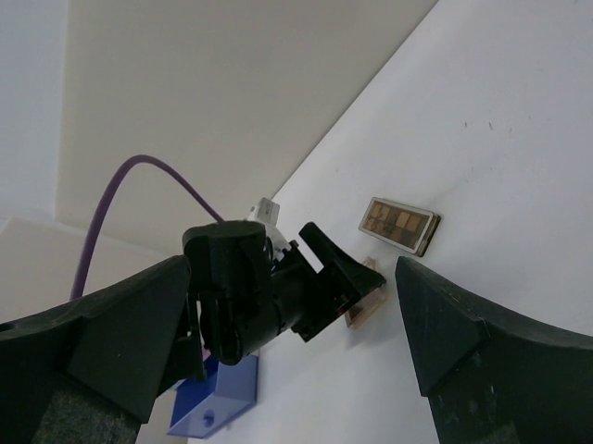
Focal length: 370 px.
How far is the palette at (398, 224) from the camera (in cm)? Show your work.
Real size ≈ 5.0 cm
Edges: (390, 244), (407, 206)
Size in pixels = √((407 − 390)² + (244 − 206)²) = 42 px
Distance from the camera = focal length × real size / size in pixels = 370 × 5.0 / 42 = 44.0 cm
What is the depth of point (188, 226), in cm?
102.1
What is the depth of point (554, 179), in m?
0.31
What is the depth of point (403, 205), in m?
0.46
